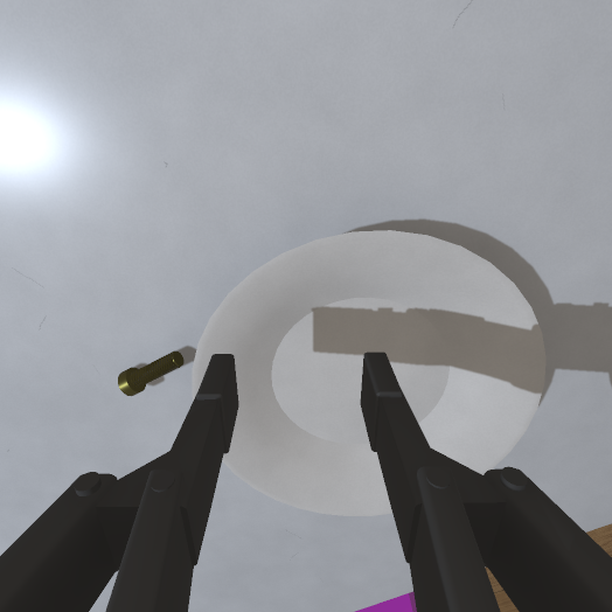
Looking at the bolt located at <140, 377> and the point at <125, 108>, the camera sits closer to the point at <125, 108>.
From the viewpoint of this photo, the plate located at <319, 345> is 6 in away.
Of the point at <582, 352> and the point at <380, 90>, the one nearer the lens is the point at <380, 90>.
